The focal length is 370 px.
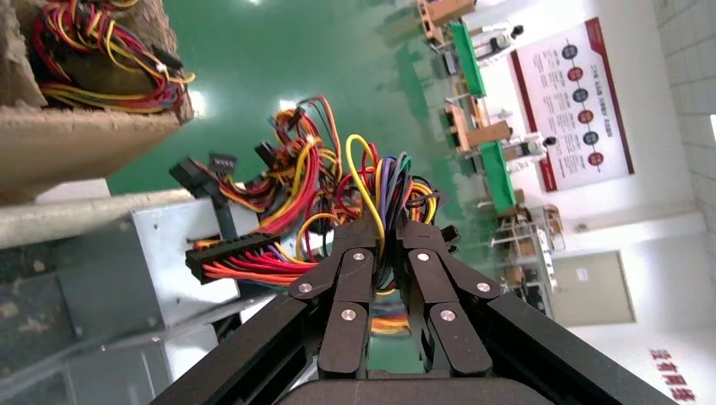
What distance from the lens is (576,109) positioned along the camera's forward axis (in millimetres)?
4039

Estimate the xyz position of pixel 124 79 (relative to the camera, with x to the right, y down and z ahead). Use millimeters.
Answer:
(-190, -103, 295)

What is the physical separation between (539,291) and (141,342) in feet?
13.246

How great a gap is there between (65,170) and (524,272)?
4014mm

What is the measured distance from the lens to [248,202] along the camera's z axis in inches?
12.67

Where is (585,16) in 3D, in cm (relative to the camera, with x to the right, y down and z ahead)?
(241.0, -204.1, 390.4)

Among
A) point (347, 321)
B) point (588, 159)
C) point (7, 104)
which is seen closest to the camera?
point (347, 321)

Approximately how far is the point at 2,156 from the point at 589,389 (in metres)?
0.348

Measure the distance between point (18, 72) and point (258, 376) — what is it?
0.268m

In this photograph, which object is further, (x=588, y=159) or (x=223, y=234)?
(x=588, y=159)

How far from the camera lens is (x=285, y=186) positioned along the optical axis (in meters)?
0.332

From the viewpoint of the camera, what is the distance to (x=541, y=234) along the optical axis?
3.504 m

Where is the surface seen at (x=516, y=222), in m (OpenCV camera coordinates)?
(1.599, 0.160, 3.772)

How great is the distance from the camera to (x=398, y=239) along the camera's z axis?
128mm

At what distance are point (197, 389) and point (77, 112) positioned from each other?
10.34 inches

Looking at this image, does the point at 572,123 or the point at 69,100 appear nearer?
the point at 69,100

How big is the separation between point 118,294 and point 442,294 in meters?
0.270

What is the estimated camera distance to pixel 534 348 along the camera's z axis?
0.082 metres

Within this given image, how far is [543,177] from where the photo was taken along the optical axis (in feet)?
13.828

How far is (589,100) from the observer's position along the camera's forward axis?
3.984 metres

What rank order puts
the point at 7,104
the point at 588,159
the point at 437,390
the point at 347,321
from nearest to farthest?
the point at 437,390, the point at 347,321, the point at 7,104, the point at 588,159

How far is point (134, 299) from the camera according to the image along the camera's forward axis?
26.0 centimetres
